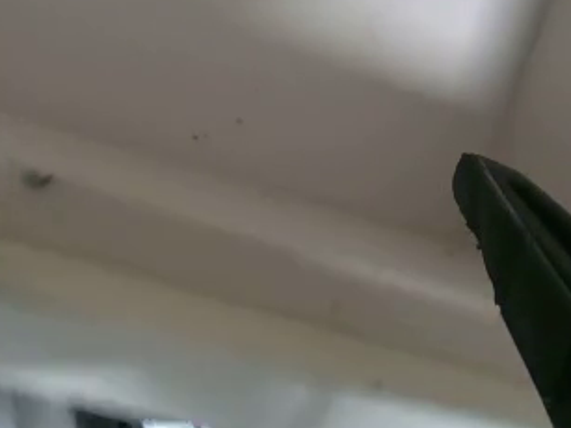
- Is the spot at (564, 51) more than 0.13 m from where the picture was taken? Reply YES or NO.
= YES
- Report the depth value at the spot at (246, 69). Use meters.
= 0.278
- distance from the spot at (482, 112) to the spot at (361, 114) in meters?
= 0.059
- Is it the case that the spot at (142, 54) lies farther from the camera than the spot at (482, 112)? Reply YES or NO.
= NO
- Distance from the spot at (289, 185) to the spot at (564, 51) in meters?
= 0.129
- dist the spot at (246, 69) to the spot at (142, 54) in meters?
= 0.048
